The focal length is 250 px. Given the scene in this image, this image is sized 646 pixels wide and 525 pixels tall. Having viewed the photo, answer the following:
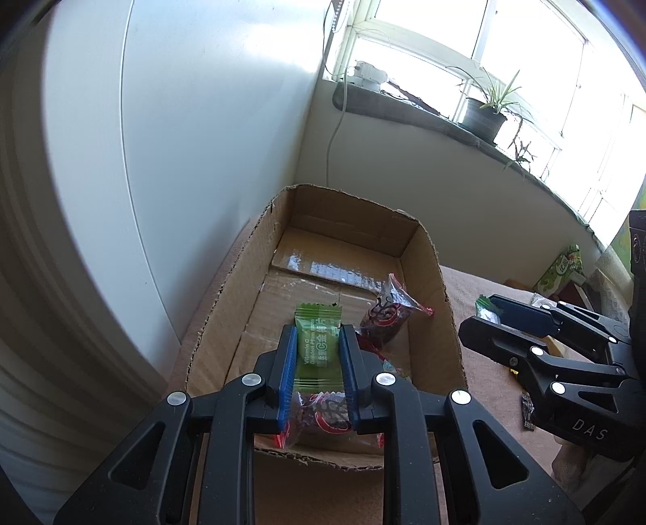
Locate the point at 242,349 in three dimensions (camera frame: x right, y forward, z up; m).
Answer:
(-0.059, 0.177, -0.062)

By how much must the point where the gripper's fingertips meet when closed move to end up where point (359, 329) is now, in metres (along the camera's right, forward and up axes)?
(0.036, 0.080, -0.019)

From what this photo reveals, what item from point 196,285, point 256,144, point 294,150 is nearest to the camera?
point 196,285

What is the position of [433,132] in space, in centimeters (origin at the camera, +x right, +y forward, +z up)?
(30.7, 53.9, 36.4)

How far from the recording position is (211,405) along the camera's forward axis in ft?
0.21

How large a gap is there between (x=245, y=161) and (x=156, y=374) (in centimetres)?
21.6

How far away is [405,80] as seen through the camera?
0.96 metres

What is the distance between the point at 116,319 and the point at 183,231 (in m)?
0.08

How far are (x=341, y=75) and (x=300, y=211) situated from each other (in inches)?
19.32

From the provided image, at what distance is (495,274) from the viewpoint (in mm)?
819

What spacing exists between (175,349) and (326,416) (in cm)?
11.7

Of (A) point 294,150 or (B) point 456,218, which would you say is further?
(B) point 456,218

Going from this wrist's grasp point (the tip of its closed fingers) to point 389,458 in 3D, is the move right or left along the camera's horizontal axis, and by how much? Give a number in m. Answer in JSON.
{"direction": "right", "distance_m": 0.018}

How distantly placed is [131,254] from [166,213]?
0.04 meters

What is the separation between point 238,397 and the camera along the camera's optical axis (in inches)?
2.64

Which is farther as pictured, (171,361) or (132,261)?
(171,361)

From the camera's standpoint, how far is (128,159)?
74 mm

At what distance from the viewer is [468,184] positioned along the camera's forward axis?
611mm

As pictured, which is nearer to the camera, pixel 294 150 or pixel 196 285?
pixel 196 285

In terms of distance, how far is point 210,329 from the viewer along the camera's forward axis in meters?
0.13

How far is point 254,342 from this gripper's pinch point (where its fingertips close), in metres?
0.08

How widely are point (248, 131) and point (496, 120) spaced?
2.335ft

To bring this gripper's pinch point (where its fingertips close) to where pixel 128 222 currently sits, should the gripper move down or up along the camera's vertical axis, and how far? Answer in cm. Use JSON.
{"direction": "up", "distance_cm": 5.5}

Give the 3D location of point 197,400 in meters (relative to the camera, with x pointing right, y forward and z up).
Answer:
(-0.040, 0.067, -0.044)

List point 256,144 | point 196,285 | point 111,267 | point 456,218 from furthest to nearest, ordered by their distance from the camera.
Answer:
point 456,218, point 256,144, point 196,285, point 111,267

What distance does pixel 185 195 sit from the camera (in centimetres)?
13.9

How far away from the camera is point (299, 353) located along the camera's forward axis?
0.11 m
